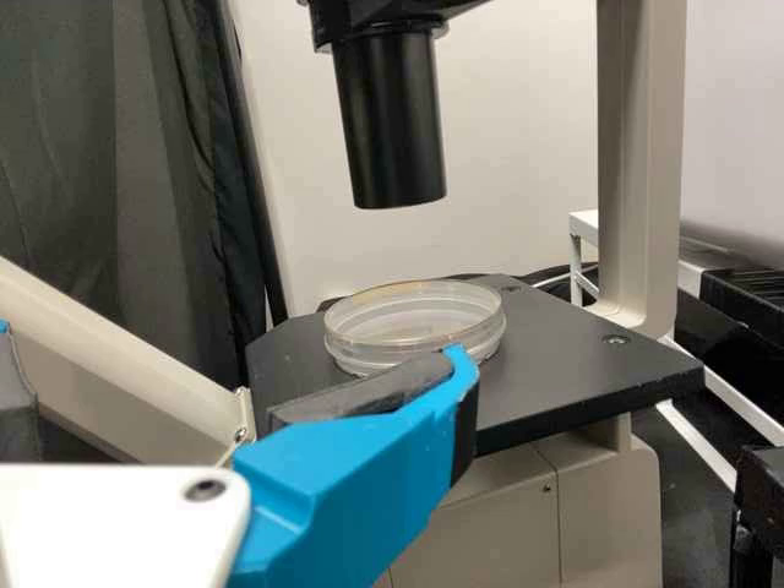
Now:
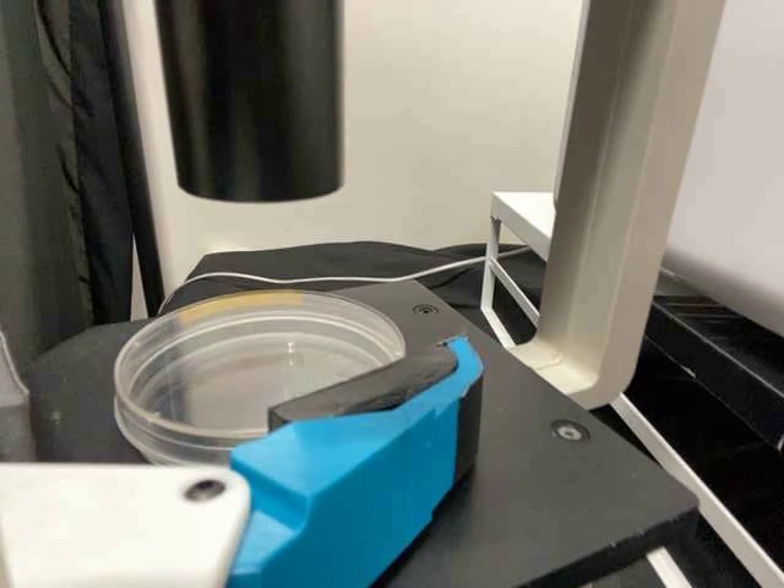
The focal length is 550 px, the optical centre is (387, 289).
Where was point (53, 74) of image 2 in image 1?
[199, 167]
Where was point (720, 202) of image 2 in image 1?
[743, 183]
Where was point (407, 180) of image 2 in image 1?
[491, 216]
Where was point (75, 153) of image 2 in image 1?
[218, 228]
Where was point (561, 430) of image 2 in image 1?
[610, 340]
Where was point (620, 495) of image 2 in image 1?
[647, 365]
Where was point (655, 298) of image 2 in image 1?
[711, 271]
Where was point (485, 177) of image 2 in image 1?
[564, 203]
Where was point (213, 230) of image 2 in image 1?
[328, 279]
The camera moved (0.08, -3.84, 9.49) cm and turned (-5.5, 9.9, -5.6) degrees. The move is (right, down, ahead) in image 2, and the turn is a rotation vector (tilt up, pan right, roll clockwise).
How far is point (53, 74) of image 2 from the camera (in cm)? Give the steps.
Match in image 1: (199, 167)
Lens distortion: small
Corrected for the turn = (199, 167) rotated by (5.5, -9.9, 5.6) degrees = (95, 73)
Shift in x = 95 - 53 = 42 px
Pixels from centre = 95 - 387 = -292 px
Depth = (focal length × move right - pixels from centre × move ahead) / shift = (550 × 0.08 - (-292) × 9.49) / 42 = (44 - (-2771.08)) / 42 = 2815.08 / 42 = 67.0 cm
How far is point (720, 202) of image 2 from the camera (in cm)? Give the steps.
Match in image 1: (743, 183)
Lens distortion: small
Corrected for the turn = (743, 183) rotated by (5.5, -9.9, 5.6) degrees = (636, 168)
Shift in x = 636 - 720 = -84 px
Pixels from centre = 636 - 387 = 249 px
Depth = (focal length × move right - pixels from centre × move ahead) / shift = (550 × 0.08 - 249 × 9.49) / (-84) = (44 - 2363.01) / (-84) = -2319.01 / (-84) = 27.6 cm
